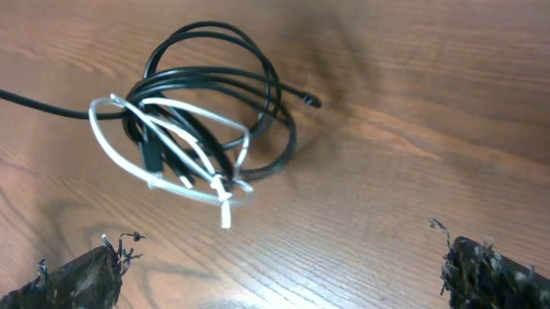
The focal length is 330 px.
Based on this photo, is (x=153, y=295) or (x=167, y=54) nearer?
(x=153, y=295)

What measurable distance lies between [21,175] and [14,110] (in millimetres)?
142

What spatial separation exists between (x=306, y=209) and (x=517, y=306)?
25.8 centimetres

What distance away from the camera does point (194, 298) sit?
0.348 m

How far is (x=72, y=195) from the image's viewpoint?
1.531ft

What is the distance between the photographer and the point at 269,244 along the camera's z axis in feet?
1.082

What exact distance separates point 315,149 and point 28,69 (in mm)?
587

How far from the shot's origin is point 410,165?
29.6 cm

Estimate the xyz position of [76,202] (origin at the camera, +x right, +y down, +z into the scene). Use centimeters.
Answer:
(-27.9, 6.8, 45.9)

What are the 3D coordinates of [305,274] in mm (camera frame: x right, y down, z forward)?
(28, 113, 308)

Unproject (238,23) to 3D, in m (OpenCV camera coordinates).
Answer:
(-0.047, -0.168, 0.424)

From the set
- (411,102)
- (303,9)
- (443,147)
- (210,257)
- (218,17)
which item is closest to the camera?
(443,147)

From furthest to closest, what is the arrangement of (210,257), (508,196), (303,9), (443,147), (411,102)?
(303,9) > (210,257) > (411,102) > (443,147) > (508,196)

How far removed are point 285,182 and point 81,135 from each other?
343 millimetres

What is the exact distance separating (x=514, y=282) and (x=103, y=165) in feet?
1.589

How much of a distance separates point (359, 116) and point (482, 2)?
6.07 inches

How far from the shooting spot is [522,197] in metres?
0.257

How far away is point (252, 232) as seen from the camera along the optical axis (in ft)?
1.117

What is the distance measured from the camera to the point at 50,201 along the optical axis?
0.482 meters

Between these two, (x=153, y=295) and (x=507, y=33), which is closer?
(x=507, y=33)

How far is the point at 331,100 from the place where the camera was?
344 millimetres

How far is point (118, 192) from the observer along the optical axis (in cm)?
43.1

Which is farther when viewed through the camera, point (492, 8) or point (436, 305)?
point (492, 8)
